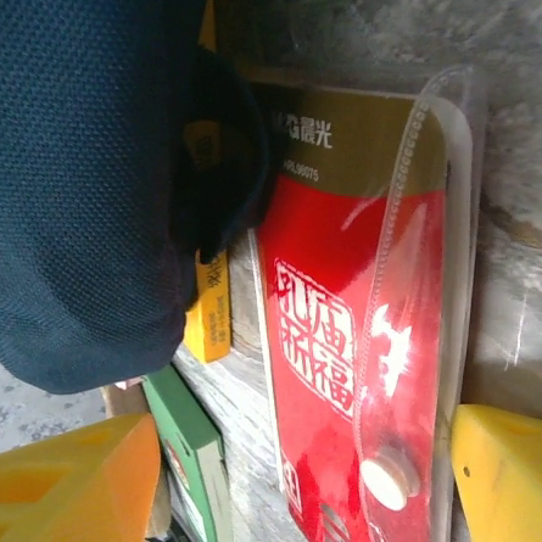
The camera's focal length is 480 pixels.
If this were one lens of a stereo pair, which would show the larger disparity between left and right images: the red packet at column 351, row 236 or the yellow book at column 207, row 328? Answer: The red packet.
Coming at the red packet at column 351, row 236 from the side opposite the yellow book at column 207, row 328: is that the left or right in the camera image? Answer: Right.
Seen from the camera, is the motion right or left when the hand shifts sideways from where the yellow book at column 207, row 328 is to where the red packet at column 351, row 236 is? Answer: Right.
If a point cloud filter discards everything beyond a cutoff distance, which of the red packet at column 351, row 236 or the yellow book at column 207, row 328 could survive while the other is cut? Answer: The red packet.
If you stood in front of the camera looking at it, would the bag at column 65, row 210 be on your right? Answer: Yes.
